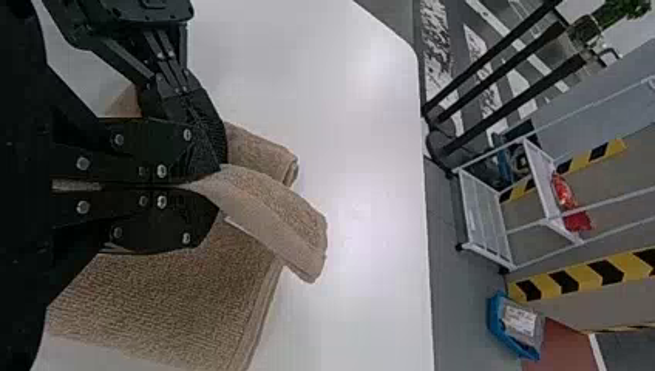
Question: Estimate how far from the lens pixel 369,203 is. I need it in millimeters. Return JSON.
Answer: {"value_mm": 411}

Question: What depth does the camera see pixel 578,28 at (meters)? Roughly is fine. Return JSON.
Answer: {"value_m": 8.03}

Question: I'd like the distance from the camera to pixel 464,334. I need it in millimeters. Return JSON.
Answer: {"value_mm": 1597}

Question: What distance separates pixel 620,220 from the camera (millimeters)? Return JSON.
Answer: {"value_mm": 1587}

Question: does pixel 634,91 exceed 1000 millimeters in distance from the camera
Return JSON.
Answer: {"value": true}

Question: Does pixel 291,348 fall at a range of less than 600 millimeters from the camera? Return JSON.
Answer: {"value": true}

